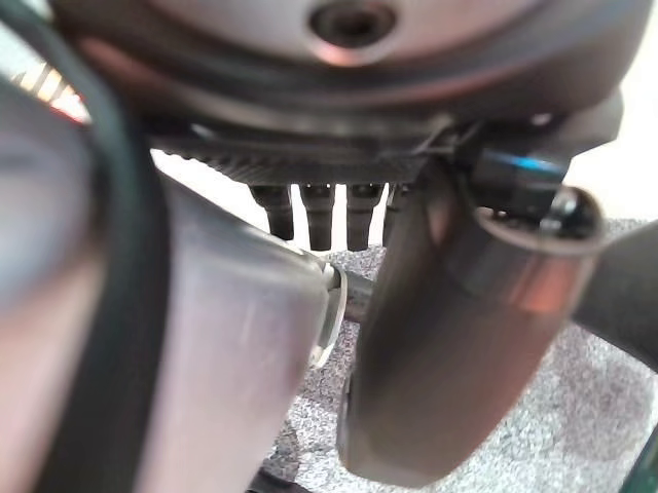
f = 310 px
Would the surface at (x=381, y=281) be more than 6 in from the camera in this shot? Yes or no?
No.
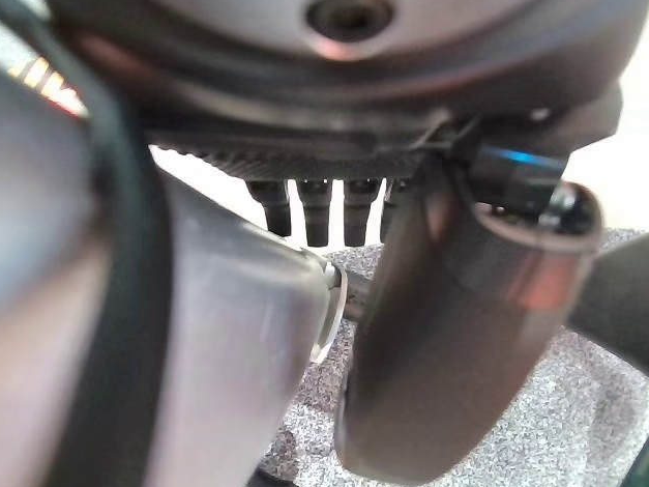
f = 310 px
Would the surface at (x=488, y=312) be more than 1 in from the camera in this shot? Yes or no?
Yes.
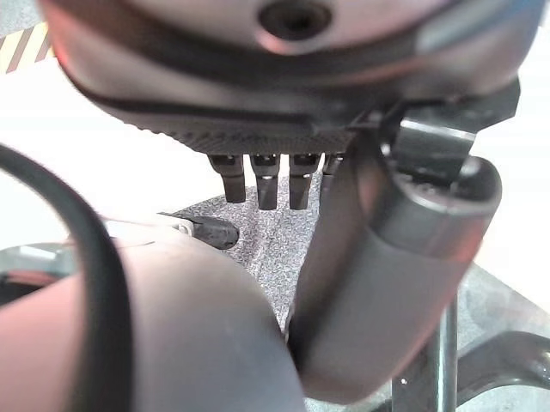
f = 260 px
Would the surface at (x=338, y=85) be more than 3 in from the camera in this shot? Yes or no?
No.
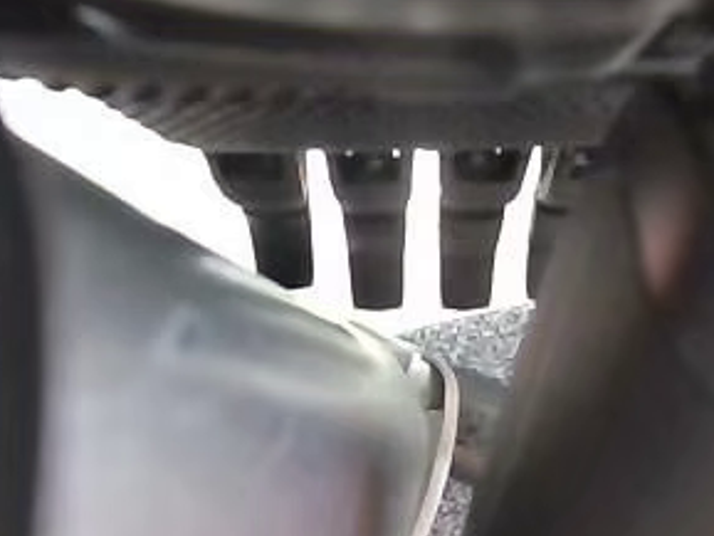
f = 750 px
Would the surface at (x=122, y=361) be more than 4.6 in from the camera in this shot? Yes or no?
No.
